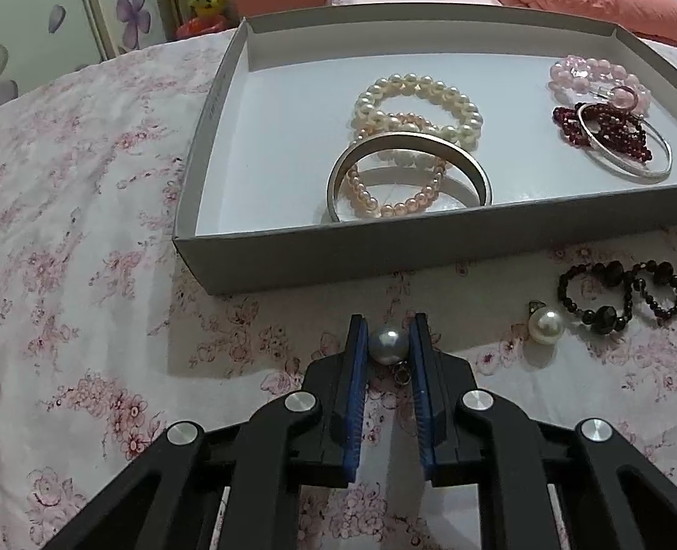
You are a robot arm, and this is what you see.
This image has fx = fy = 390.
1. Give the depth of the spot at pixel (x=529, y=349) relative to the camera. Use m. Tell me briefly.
The distance between the lens and the spot at pixel (x=529, y=349) is 0.123 meters.
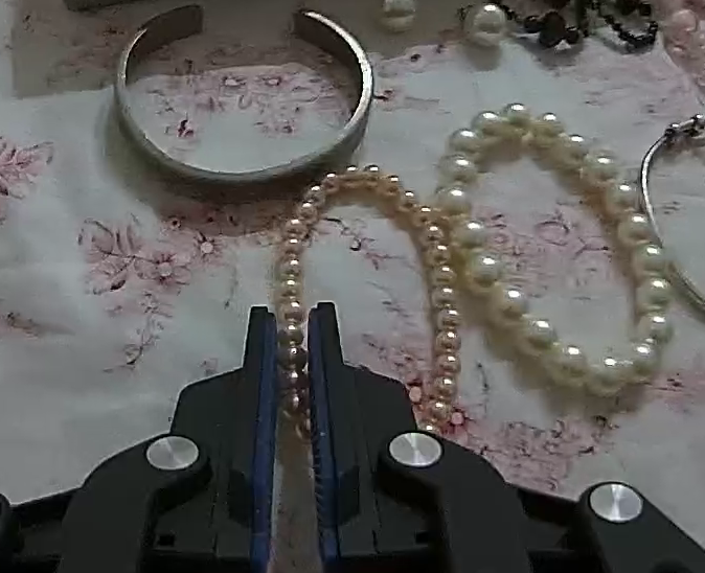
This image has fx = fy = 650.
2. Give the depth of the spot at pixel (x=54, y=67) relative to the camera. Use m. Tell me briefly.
The distance between the lens and the spot at pixel (x=54, y=67) is 0.158 meters.
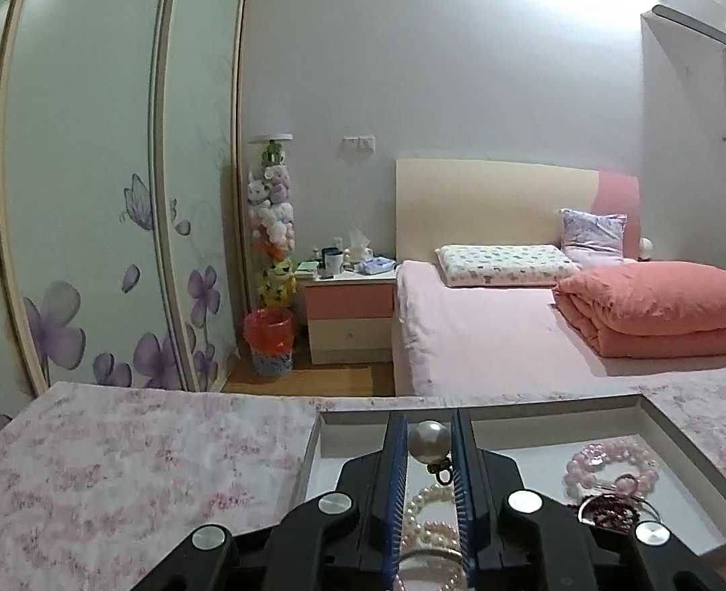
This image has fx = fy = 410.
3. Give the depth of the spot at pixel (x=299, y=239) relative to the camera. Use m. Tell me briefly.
The distance between the lens and the spot at pixel (x=299, y=239) is 2.314 meters.
